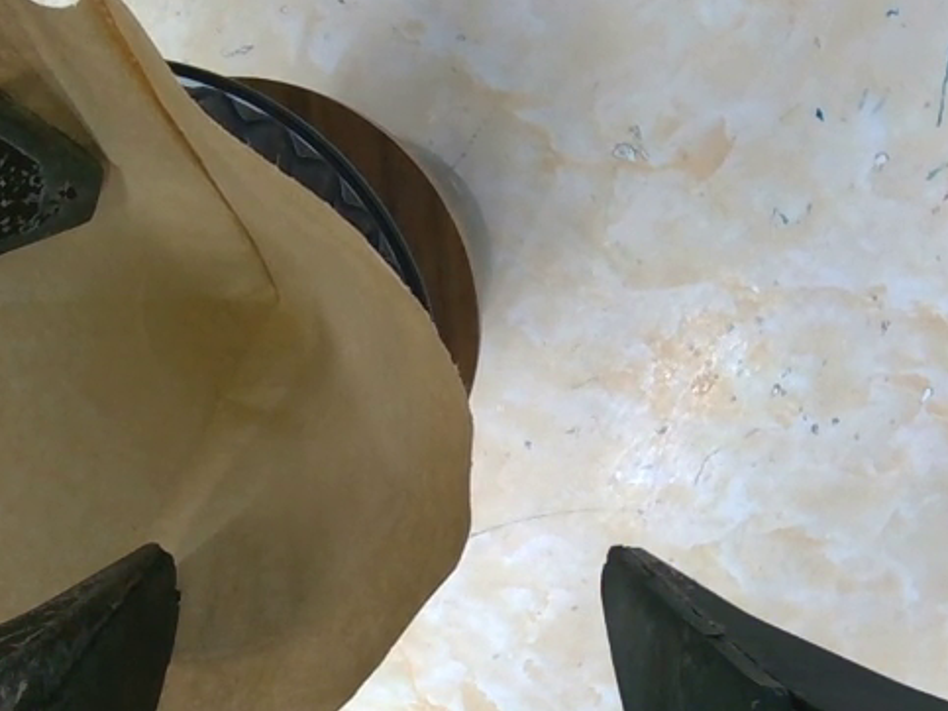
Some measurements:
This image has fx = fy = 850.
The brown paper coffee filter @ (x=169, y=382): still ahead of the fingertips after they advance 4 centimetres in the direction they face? no
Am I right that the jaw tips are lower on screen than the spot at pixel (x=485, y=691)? no
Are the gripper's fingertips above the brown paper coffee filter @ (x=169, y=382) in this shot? no
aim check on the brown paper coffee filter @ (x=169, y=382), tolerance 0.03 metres no
